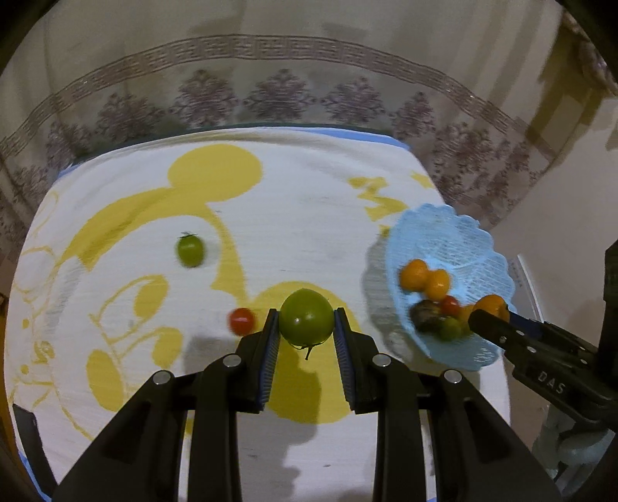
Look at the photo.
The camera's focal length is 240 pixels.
Judging by depth only, is point (209, 255) nearer to the viewer than point (175, 102)? Return a boolean.
true

Checking: how far is point (196, 75) from point (356, 427)? Answer in a sentence.
The real-world distance between point (196, 75) and point (356, 427) is approximately 0.574 m.

Is point (196, 75) more than 0.6 m from where the picture was taken? Return a boolean.
false

depth from camera for point (277, 276)
Answer in a sentence.
In camera coordinates, point (277, 276) has a depth of 0.266 m.

If I drew a straight line from point (129, 308) to point (175, 102), how long would it be? Answer in a sentence.
Point (175, 102) lies at a distance from point (129, 308) of about 0.377 m.

Between point (270, 95) and point (356, 427), which is further from where the shot was taken? Answer in a sentence.
Between point (356, 427) and point (270, 95), the greater distance from the camera belongs to point (270, 95).

How far does point (129, 308) lie from the point of view of this shot? Answer in a sentence.
The estimated depth of point (129, 308) from the camera is 0.215 m.

